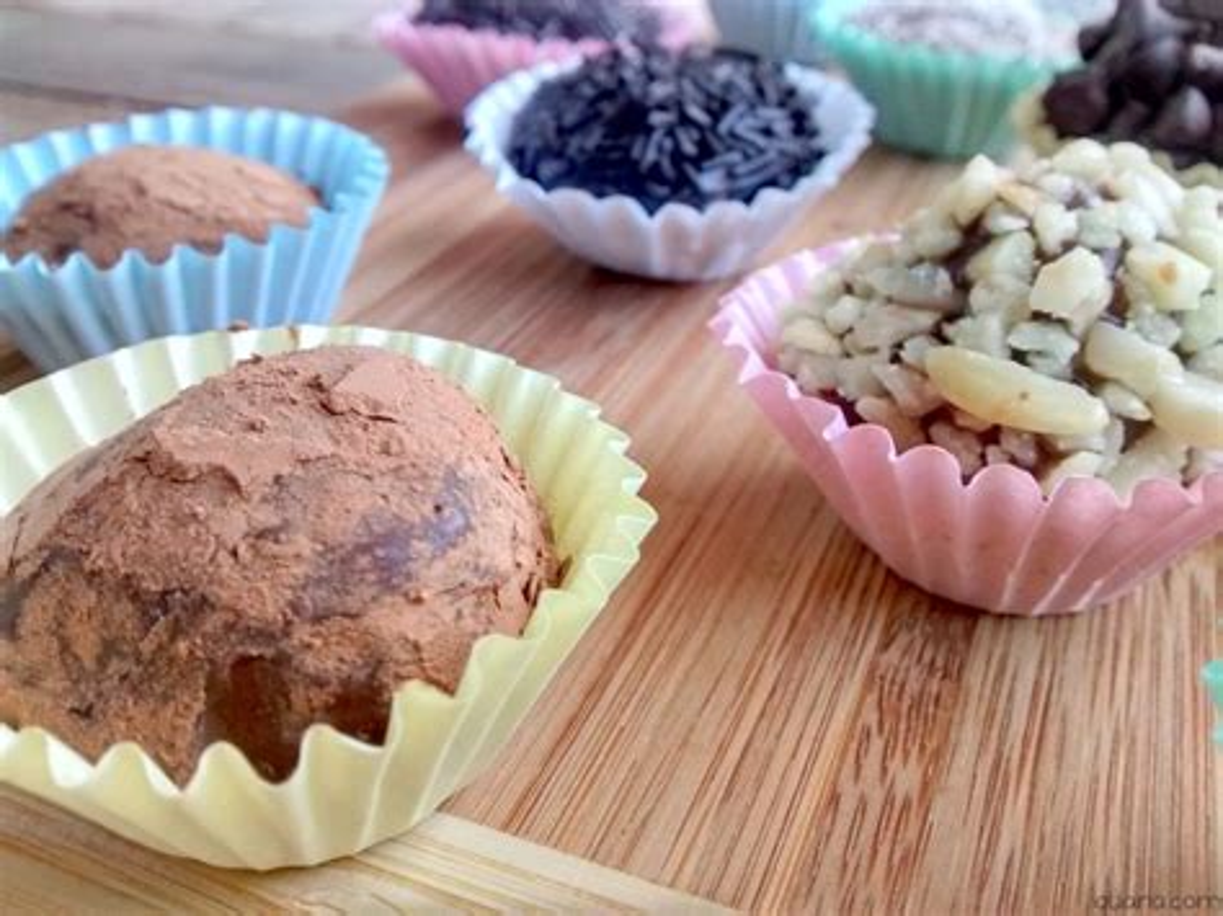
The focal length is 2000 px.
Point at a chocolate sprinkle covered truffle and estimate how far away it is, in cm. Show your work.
Position in the image: (669, 127)
Edges: (512, 132), (816, 125)
Size in the image = sqrt((816 - 512)^2 + (132 - 125)^2) = 304 px
Real size ≈ 3.3 cm
Distance = focal length * real size / size in the image = 2000 * 3.3 / 304 = 21.7 cm
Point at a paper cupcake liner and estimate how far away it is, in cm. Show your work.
Position in the image: (674, 223)
Edges: (499, 187), (829, 187)
Size in the image = 829 - 499 = 330 px
Real size ≈ 3.6 cm
Distance = focal length * real size / size in the image = 2000 * 3.6 / 330 = 21.8 cm
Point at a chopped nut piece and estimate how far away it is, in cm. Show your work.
Position in the image: (1012, 393)
Edges: (927, 365), (1105, 424)
Size in the image = sqrt((1105 - 927)^2 + (424 - 365)^2) = 188 px
Real size ≈ 1.5 cm
Distance = focal length * real size / size in the image = 2000 * 1.5 / 188 = 16.0 cm
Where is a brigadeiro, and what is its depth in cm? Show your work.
Position in the image: (669, 150)
Edges: (478, 156), (865, 145)
Size in the image = sqrt((865 - 478)^2 + (156 - 145)^2) = 387 px
Real size ≈ 4.2 cm
Distance = focal length * real size / size in the image = 2000 * 4.2 / 387 = 21.7 cm
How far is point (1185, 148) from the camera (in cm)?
20.4
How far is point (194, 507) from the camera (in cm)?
14.6
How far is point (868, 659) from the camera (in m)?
0.169
